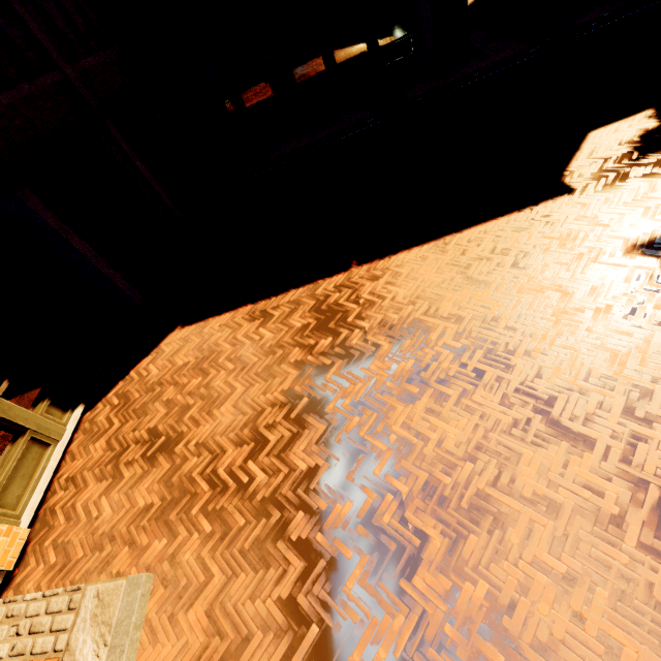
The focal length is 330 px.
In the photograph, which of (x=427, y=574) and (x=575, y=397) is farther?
(x=575, y=397)

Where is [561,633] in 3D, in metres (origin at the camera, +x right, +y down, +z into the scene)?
(1.81, 2.38, 2.59)

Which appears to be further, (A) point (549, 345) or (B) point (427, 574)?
(A) point (549, 345)

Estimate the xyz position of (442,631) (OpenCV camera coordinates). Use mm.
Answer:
(959, 2576, 2828)

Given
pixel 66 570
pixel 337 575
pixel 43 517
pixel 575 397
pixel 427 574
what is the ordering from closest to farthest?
1. pixel 427 574
2. pixel 337 575
3. pixel 575 397
4. pixel 66 570
5. pixel 43 517

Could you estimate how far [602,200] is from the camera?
5266mm

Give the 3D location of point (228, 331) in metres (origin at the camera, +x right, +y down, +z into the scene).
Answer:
(-2.00, 0.01, 6.49)

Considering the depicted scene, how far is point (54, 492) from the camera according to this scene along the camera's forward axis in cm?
540

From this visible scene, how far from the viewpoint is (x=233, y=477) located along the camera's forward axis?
444cm

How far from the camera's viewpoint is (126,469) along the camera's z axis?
17.0 feet

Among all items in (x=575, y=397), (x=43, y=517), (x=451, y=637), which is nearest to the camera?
(x=451, y=637)

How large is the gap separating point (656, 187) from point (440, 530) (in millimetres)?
5984

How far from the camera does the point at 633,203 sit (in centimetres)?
501

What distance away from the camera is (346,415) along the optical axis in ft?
14.5

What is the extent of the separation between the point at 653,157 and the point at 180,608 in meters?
9.37

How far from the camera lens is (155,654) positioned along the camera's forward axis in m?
3.46

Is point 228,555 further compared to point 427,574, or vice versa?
point 228,555

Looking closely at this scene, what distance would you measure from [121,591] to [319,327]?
423 cm

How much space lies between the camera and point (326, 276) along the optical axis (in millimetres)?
6508

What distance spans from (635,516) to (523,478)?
2.80ft

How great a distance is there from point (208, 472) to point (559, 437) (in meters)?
4.35

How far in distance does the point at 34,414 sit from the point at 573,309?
330 inches

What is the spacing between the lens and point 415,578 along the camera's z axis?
311 centimetres
